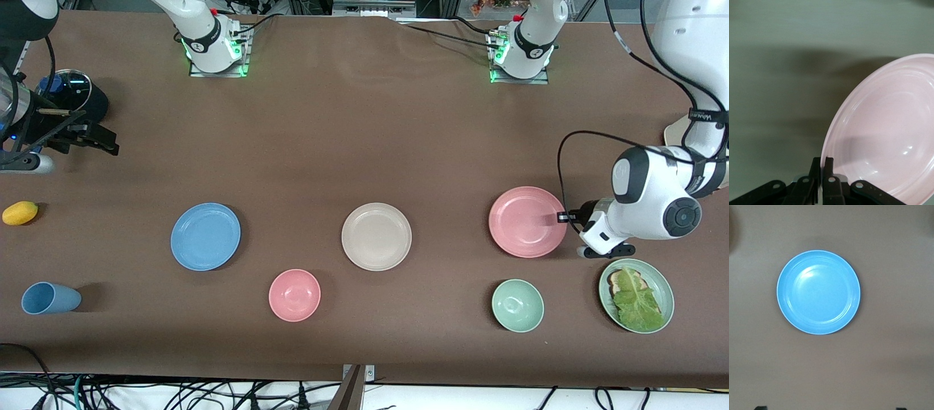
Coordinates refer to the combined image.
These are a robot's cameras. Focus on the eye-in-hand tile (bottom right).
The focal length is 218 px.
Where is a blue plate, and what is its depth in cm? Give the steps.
Pixel: (819, 292)
Edges: (776, 292), (860, 292)
Apparent size = 860 − 776 = 84 px
True size ≈ 20.2 cm
Depth = focal length × true size / apparent size = 218 × 20.2 / 84 = 52.4 cm
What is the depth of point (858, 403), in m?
0.602
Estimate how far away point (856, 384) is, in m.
0.590
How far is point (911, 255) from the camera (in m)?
0.517
